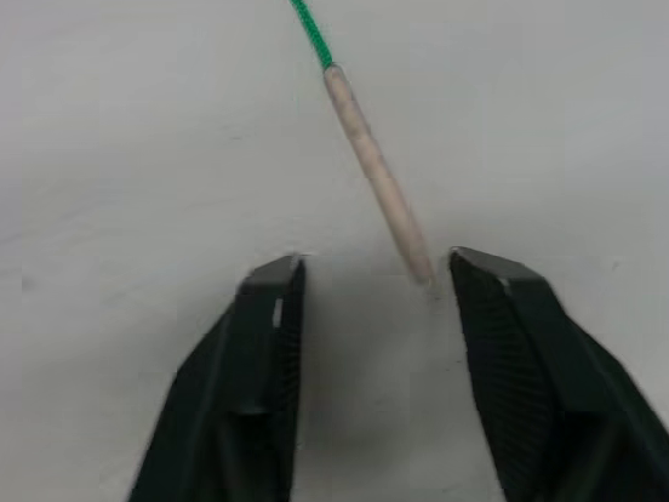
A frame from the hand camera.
What's the z-distance of the spot at pixel (x=304, y=300) from the camera, in mm? Format: JSON
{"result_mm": 100}
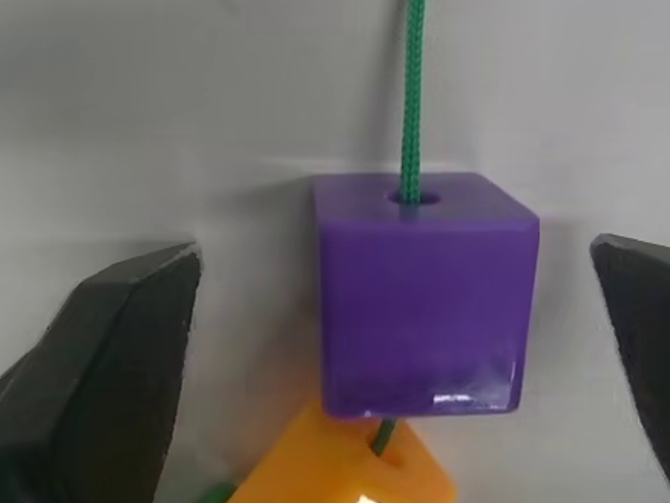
What's the z-distance of the spot at pixel (x=114, y=244) from the camera, in mm? Format: JSON
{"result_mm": 104}
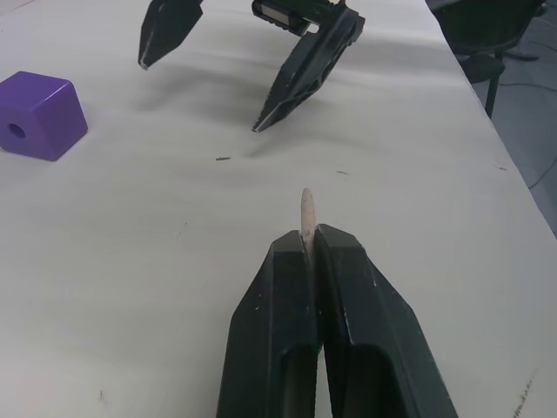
What's the z-distance of the spot at pixel (x=345, y=42) from the camera, in mm? Format: JSON
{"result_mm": 183}
